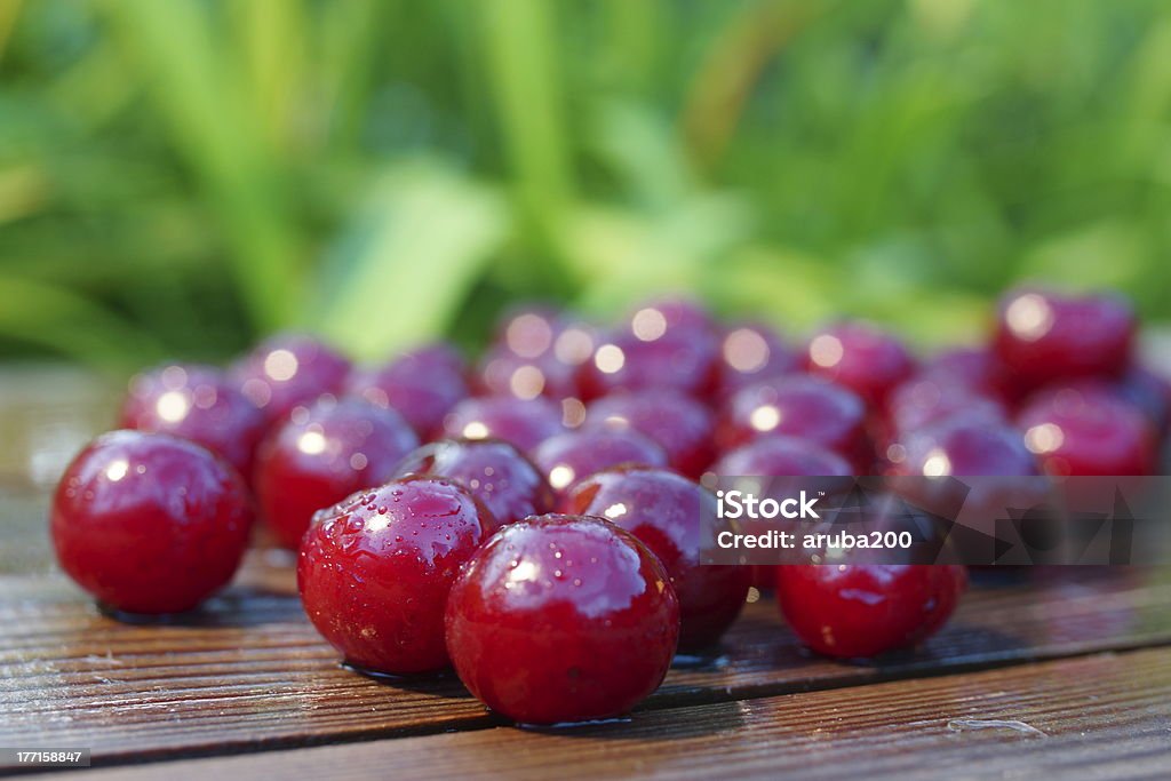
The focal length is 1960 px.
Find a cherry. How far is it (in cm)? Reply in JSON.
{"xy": [562, 621], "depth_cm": 16.8}
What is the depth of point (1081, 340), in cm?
24.6
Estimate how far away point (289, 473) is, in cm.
21.3
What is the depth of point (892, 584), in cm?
18.4
